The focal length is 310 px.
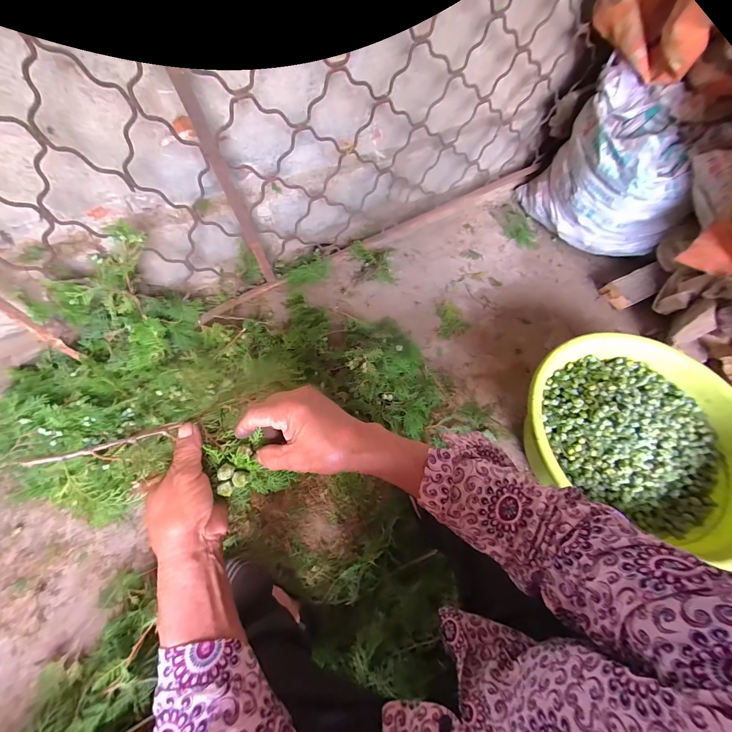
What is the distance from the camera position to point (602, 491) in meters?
0.63

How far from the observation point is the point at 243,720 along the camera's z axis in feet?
0.73

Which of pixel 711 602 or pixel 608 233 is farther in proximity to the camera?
pixel 608 233

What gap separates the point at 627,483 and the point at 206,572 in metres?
0.73

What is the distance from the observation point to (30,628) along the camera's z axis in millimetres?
594

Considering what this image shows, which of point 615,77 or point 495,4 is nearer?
point 495,4

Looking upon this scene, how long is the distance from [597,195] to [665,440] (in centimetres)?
64.4

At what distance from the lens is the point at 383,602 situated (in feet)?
1.88

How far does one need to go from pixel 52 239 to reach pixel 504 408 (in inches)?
45.50

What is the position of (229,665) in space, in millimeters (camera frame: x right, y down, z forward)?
(-103, 226, 237)

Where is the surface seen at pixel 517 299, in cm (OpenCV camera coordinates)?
(46.2, -20.2, 96.0)

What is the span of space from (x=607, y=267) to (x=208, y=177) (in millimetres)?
1181

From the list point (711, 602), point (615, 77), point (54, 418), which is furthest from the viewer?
point (615, 77)

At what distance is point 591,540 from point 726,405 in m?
0.70

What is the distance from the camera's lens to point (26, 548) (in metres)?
0.66

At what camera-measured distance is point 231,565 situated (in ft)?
2.05

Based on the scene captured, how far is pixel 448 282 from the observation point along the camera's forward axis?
1.00 m

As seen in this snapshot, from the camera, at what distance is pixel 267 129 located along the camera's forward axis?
29.00 inches

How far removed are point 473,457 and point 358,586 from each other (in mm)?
448

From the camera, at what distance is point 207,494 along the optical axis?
11.08 inches

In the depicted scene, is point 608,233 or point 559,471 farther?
point 608,233

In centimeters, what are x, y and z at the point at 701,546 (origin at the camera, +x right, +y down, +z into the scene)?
(62.0, 33.3, 58.0)

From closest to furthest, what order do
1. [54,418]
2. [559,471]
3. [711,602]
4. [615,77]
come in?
1. [711,602]
2. [559,471]
3. [54,418]
4. [615,77]
